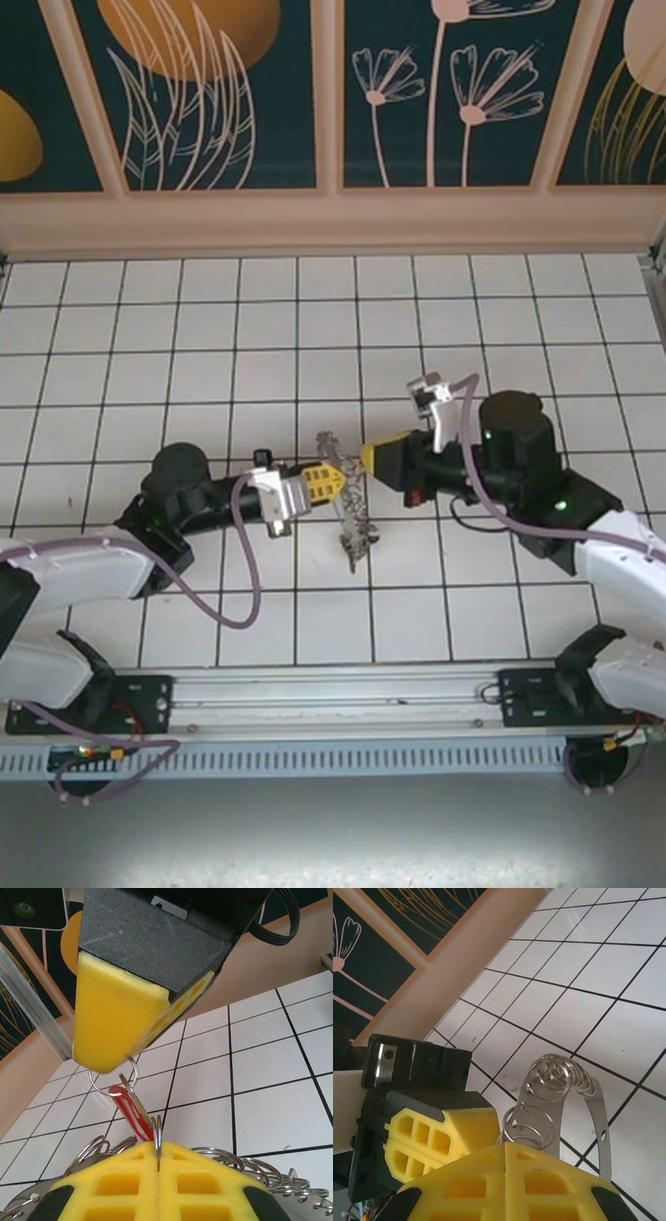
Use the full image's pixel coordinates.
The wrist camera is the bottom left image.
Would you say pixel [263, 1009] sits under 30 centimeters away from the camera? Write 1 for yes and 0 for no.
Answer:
0
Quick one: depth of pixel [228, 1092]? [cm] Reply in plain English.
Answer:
The camera is separated from pixel [228, 1092] by 38.1 centimeters.
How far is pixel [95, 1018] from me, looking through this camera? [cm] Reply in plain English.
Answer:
Pixel [95, 1018] appears at a camera distance of 9.3 centimeters.
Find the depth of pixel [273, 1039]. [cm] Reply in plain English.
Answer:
The camera is separated from pixel [273, 1039] by 43.4 centimeters.
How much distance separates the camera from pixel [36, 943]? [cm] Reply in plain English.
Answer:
From the look of it, pixel [36, 943] is 69.7 centimeters from the camera.
